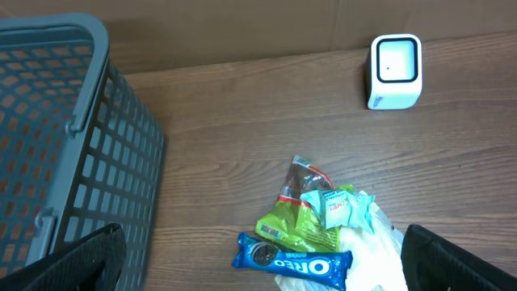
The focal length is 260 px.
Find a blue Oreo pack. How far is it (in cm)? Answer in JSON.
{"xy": [292, 263], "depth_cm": 40.4}
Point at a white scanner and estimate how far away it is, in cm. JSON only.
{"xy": [395, 69], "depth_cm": 48.4}
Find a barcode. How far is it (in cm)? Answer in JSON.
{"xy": [269, 231], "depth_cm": 45.5}
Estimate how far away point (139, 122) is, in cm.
43.1
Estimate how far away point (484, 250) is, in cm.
42.7
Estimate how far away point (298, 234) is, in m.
0.435
